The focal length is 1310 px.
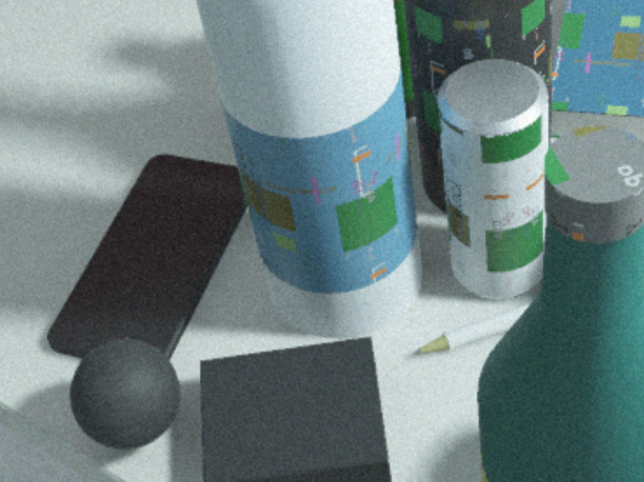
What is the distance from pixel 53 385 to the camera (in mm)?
720

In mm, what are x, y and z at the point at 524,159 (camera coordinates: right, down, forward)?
(98, -40, 638)

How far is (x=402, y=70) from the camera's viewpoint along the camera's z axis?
79.0 cm

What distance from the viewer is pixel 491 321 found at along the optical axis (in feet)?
2.293

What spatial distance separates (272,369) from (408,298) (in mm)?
89

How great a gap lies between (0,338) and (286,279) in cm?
17.8

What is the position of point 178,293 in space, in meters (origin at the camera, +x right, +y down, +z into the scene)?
(-0.081, 0.030, 0.741)

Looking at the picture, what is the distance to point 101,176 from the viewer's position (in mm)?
823

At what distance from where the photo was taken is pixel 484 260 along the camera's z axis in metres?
0.693

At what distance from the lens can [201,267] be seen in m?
0.752

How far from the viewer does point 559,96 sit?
0.784 metres

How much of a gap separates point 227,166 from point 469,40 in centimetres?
20.5

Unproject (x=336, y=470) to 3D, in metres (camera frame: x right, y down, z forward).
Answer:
(0.007, 0.112, 0.640)

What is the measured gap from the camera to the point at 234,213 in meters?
0.776

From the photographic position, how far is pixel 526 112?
62.2 centimetres
